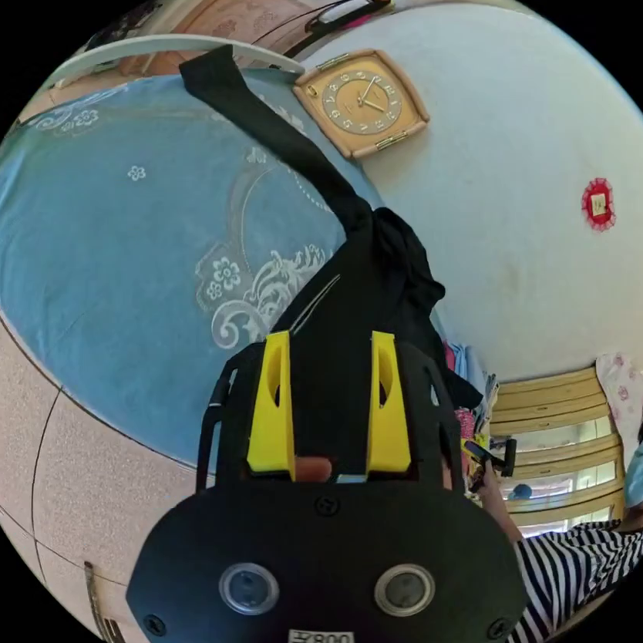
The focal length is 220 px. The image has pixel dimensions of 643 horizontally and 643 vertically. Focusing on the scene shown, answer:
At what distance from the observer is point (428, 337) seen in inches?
37.01

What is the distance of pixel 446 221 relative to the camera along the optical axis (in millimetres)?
964

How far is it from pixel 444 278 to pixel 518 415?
1703 millimetres

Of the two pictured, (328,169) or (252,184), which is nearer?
(252,184)

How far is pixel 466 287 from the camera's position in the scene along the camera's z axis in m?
1.220

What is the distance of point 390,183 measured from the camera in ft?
3.007

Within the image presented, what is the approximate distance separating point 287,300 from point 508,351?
81.30 inches

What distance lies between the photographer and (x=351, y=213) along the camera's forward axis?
601 millimetres

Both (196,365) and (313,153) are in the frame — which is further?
(313,153)

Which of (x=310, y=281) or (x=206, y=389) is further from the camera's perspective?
(x=310, y=281)

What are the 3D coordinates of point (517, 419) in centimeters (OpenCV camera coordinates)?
(196.3, 92.5, 146.0)

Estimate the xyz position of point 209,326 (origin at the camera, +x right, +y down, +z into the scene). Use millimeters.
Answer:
(-146, 4, 262)

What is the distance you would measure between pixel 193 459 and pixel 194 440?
25 millimetres

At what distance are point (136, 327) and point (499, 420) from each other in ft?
8.653

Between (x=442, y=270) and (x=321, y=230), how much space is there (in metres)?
1.007

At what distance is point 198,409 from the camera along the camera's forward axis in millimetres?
224

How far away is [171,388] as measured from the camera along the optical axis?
20.7cm

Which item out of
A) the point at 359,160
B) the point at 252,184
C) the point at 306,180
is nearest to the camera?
the point at 252,184

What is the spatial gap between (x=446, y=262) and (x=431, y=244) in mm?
160

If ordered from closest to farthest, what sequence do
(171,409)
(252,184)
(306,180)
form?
(171,409), (252,184), (306,180)

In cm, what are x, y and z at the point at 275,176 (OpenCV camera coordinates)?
(-10.4, -32.7, 42.9)

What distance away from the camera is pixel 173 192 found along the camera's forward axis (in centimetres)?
24.8

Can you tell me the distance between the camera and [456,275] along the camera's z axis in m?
1.183
